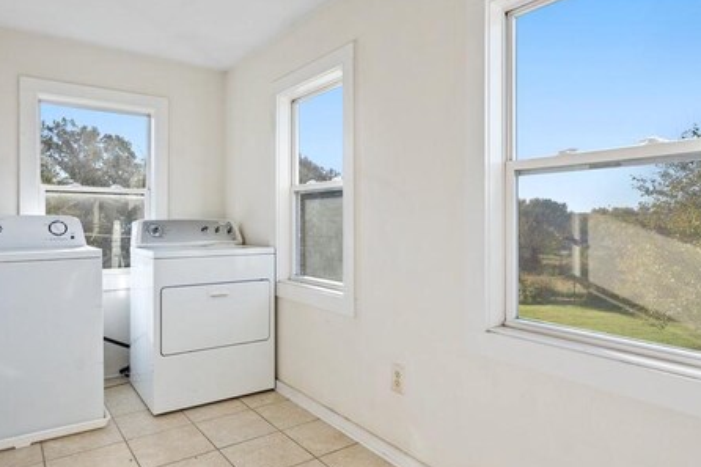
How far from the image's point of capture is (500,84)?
5.82 feet

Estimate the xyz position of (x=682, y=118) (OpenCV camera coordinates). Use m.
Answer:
(0.95, -0.33, 1.34)

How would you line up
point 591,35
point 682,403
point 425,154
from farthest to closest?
point 425,154
point 591,35
point 682,403

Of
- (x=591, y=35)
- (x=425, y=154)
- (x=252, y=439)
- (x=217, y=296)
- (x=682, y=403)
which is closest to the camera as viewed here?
(x=682, y=403)

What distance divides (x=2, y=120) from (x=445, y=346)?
2991 millimetres

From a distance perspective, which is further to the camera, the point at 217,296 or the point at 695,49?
the point at 217,296

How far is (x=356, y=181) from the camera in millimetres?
2397

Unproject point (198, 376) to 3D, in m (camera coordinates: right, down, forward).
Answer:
(-0.92, 0.86, 2.80)

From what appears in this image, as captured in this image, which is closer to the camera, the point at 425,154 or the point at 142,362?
the point at 425,154

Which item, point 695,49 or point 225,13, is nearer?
point 695,49

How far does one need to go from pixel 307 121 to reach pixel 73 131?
5.41ft

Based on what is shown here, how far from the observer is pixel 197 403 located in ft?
9.19

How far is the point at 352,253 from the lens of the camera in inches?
94.9

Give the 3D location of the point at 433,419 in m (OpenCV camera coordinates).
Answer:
(0.35, 0.79, 1.99)

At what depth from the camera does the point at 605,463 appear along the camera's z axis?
1.43 meters

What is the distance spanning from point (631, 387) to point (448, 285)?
0.72 m

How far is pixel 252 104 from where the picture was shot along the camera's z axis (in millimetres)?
3356

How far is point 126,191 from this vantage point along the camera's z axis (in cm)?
337

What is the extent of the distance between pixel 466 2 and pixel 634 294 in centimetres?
122

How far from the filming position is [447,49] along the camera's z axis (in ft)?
6.22

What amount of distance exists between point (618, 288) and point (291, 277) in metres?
2.02

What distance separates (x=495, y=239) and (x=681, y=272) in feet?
1.90

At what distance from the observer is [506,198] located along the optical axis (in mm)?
1777
